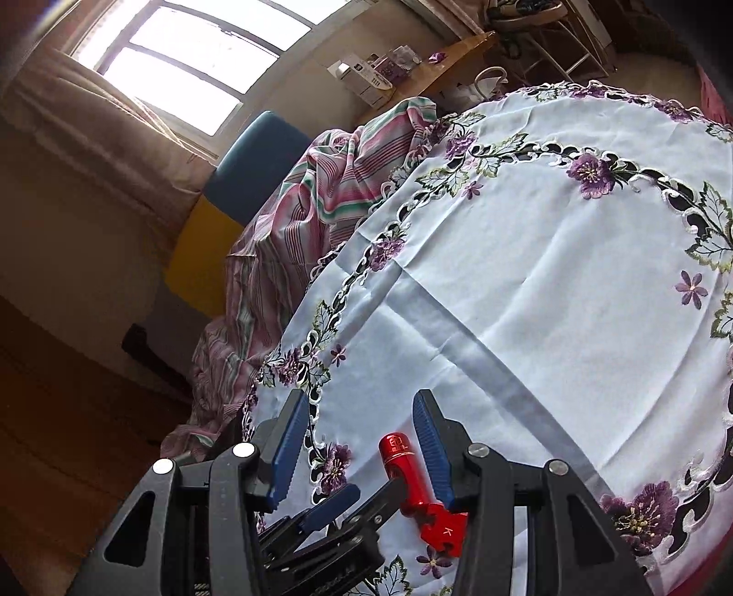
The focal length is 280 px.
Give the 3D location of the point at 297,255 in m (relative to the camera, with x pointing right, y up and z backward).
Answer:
(-0.126, 0.130, -0.545)

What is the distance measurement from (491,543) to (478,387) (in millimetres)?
169

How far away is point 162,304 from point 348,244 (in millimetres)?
947

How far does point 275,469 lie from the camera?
0.073 m

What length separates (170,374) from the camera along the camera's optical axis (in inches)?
45.66

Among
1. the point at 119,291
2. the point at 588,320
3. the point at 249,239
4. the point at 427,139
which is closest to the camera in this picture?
the point at 588,320

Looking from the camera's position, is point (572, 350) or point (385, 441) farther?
point (385, 441)

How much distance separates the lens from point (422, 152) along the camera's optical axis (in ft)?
1.335

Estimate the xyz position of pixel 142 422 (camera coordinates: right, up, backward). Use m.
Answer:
(-1.237, -0.577, -1.170)

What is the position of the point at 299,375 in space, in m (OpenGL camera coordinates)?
(-0.091, -0.082, -0.407)

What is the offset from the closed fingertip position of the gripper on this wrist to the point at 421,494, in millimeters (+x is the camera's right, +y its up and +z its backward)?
(43, -90, -43)

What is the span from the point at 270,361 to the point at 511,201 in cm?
45.2

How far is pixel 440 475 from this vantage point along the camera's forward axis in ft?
0.253

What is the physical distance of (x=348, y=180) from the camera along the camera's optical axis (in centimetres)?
45.5

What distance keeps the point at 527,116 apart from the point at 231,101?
1269 mm

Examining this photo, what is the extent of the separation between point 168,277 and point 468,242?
109.7 centimetres

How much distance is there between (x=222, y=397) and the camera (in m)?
0.724

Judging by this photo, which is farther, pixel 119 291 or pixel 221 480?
pixel 119 291

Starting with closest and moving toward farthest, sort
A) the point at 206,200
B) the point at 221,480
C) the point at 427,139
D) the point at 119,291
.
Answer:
the point at 221,480
the point at 427,139
the point at 206,200
the point at 119,291

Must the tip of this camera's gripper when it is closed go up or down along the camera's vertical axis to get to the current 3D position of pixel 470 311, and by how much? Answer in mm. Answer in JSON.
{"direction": "up", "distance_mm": 44}

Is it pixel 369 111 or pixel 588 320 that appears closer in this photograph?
pixel 588 320

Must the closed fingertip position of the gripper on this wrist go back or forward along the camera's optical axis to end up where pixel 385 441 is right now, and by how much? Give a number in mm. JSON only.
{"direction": "forward", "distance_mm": 89}

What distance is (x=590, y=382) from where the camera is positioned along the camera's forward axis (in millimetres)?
131

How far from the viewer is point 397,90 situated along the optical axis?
770 mm

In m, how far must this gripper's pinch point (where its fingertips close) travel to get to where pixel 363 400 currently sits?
0.167

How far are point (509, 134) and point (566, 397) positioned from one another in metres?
0.336

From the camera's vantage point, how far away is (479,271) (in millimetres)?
244
